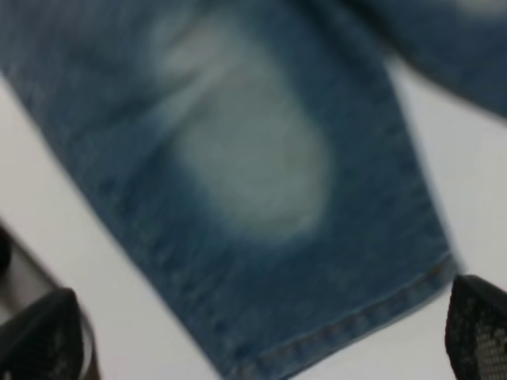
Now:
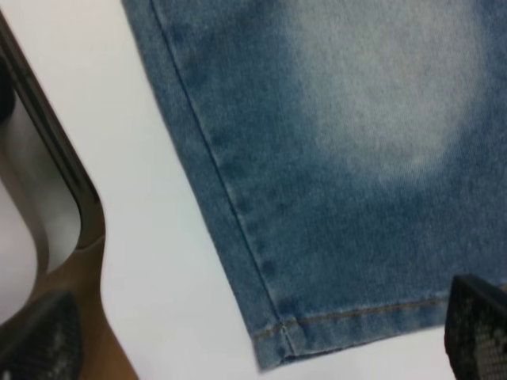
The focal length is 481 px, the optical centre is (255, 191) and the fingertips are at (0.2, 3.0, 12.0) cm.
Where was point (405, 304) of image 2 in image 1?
[332, 325]
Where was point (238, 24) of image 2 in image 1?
[149, 166]
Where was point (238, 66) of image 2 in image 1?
[157, 192]
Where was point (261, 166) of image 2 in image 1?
[193, 254]
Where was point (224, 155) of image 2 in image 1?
[165, 253]
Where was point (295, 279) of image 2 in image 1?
[244, 330]
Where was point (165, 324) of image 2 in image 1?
out of view
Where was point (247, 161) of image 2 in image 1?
[183, 254]
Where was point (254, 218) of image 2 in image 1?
[200, 293]
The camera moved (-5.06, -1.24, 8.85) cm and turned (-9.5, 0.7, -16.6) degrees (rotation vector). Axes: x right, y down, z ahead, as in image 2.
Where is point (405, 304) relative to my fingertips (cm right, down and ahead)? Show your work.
In image 1: (332, 325)
Lens distortion: small
With the camera's turn undone = (332, 325) rotated by (9.5, -0.7, 16.6) degrees = (295, 258)
Parallax in x = 295 − 405 = -110 px
Pixels from centre = 295 − 255 = 40 px
Depth = (focal length × move right − pixels from centre × move ahead) ÷ parallax = (481 × (-5.06) − 40 × 8.85) ÷ (-110) = (-2433.86 − 354) ÷ (-110) = -2787.86 ÷ (-110) = 25.3 cm
Right of the camera = (x − centre x) × depth ÷ focal length = (405 − 255) × 25.3 ÷ 481 = 7.9 cm
Down from the camera = (y − centre y) × depth ÷ focal length = (304 − 191) × 25.3 ÷ 481 = 5.9 cm
Offset = (right, down, depth) − fingertips = (7.9, 5.9, 25.3) − (0.2, 3.0, 12.0) = (7.7, 2.9, 13.3) cm
If I closed now, would that point be between the fingertips? no
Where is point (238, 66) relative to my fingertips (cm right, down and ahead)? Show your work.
In image 1: (157, 192)
Lens distortion: small
With the camera's turn undone = (157, 192) rotated by (9.5, -0.7, 16.6) degrees = (165, 83)
Parallax in x = 165 − 238 = -73 px
Pixels from centre = 165 − 255 = -90 px
Depth = (focal length × move right − pixels from centre × move ahead) ÷ parallax = (481 × (-5.06) − (-90) × 8.85) ÷ (-73) = (-2433.86 − (-796.5)) ÷ (-73) = -1637.36 ÷ (-73) = 22.4 cm
Right of the camera = (x − centre x) × depth ÷ focal length = (238 − 255) × 22.4 ÷ 481 = -0.8 cm
Down from the camera = (y − centre y) × depth ÷ focal length = (66 − 191) × 22.4 ÷ 481 = -5.8 cm
Offset = (right, down, depth) − fingertips = (-0.8, -5.8, 22.4) − (0.2, 3.0, 12.0) = (-1.0, -8.8, 10.4) cm
If I closed now, would that point be between the fingertips? no
